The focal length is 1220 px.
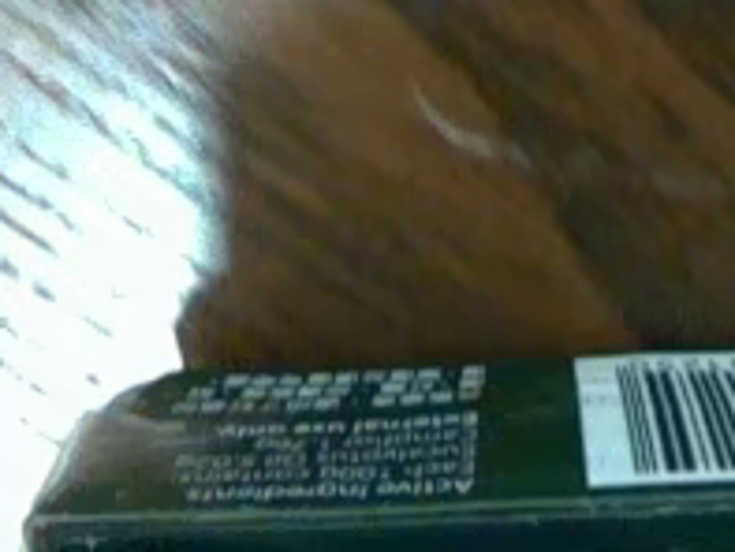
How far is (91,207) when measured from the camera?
9.2cm

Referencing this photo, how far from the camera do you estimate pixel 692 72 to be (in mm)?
82

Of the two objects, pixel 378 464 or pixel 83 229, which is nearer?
pixel 378 464

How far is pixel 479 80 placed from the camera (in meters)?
0.084

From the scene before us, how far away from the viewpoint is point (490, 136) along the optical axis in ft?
0.281

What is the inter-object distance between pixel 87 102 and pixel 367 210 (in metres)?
0.021

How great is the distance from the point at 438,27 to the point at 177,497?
3.6 centimetres

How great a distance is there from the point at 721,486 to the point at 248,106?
0.141 ft

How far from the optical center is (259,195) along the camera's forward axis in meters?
0.090

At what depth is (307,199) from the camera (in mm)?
89

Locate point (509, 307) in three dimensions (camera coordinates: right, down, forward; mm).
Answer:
(11, 2, 89)

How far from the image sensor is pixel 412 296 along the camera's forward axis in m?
0.090

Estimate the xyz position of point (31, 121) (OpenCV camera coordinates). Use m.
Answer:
(-0.023, -0.011, 0.091)

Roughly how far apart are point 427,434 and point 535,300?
0.019 metres

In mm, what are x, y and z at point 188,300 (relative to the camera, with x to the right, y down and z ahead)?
(-13, 2, 93)

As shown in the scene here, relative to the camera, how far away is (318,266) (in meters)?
0.091

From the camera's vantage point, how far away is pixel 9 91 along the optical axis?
9.0cm
